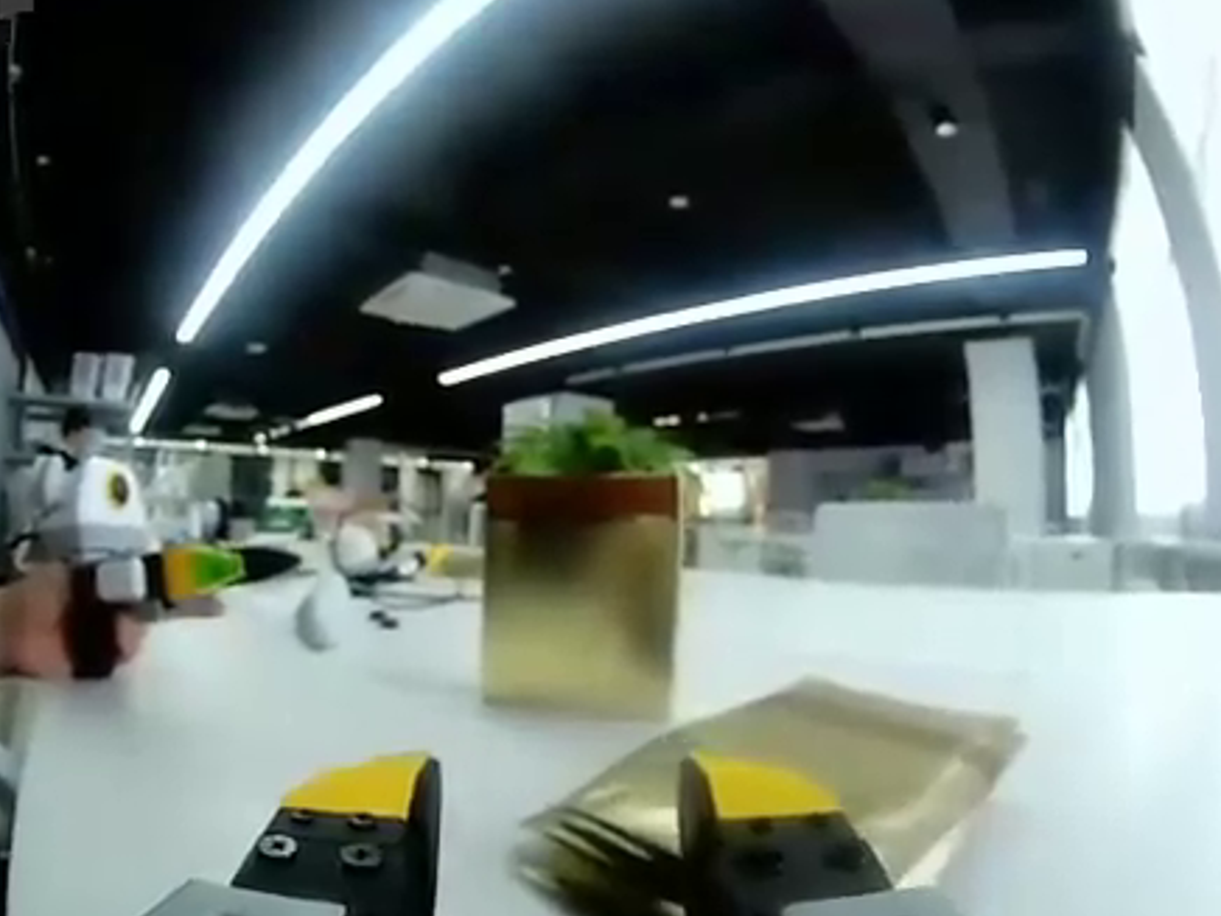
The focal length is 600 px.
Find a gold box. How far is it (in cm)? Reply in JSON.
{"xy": [581, 550], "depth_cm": 35.1}
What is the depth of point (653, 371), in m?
5.656
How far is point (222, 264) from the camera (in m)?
3.467
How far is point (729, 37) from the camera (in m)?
1.910
